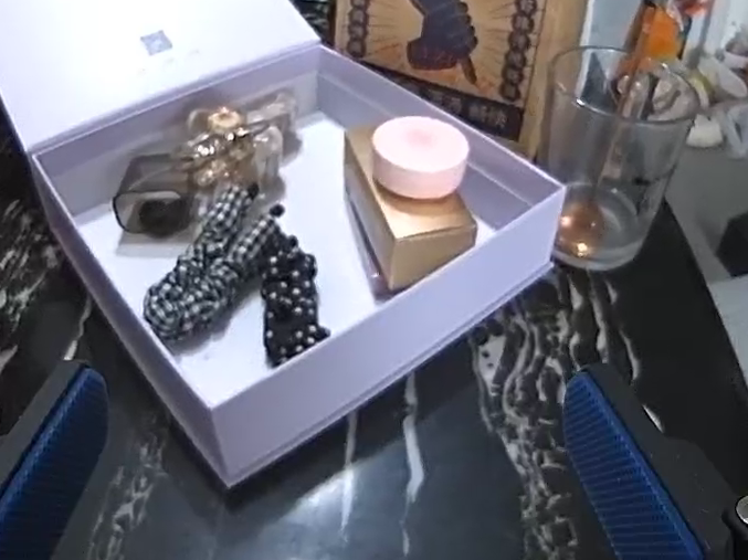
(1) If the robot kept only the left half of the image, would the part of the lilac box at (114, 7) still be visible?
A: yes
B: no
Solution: A
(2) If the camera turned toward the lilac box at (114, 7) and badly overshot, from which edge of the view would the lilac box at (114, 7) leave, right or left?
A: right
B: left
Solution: A
